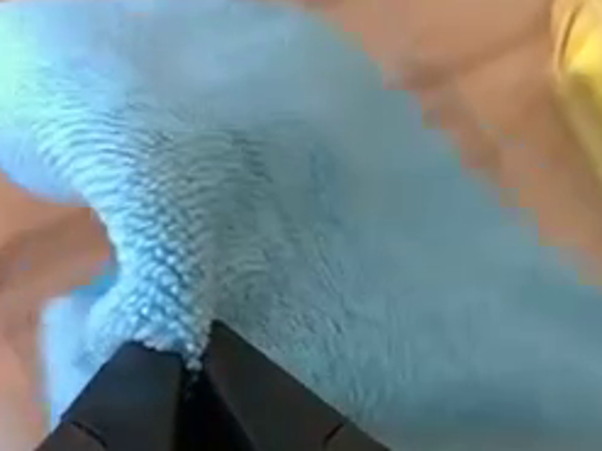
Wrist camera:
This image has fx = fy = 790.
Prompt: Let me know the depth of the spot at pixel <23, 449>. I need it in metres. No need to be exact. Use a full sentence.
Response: In this image, the depth of the spot at pixel <23, 449> is roughly 0.33 metres.

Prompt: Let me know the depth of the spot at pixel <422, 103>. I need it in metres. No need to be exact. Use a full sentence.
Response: In this image, the depth of the spot at pixel <422, 103> is roughly 0.38 metres.

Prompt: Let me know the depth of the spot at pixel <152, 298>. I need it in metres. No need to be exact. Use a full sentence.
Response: In this image, the depth of the spot at pixel <152, 298> is roughly 0.10 metres.

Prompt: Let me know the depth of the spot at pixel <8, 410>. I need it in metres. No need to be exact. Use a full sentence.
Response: In this image, the depth of the spot at pixel <8, 410> is roughly 0.33 metres.

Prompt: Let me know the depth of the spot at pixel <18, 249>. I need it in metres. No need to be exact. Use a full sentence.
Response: In this image, the depth of the spot at pixel <18, 249> is roughly 0.34 metres.

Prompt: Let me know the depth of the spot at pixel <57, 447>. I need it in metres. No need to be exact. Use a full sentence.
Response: In this image, the depth of the spot at pixel <57, 447> is roughly 0.07 metres.

